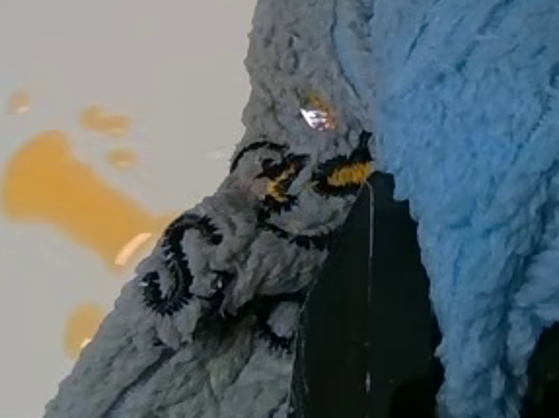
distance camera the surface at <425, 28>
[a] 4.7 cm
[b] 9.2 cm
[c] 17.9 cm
[b] 9.2 cm
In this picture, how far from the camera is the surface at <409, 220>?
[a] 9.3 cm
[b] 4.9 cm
[a] 9.3 cm
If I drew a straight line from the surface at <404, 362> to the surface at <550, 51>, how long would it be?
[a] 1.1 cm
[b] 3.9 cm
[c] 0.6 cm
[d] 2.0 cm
[b] 3.9 cm
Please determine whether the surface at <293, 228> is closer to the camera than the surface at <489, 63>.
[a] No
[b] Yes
[a] No
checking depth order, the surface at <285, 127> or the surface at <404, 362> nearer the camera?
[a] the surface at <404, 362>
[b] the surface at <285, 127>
[a] the surface at <404, 362>
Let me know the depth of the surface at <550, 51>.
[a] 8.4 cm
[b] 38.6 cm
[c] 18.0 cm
[a] 8.4 cm
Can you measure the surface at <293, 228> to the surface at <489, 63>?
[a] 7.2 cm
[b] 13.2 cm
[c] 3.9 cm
[c] 3.9 cm
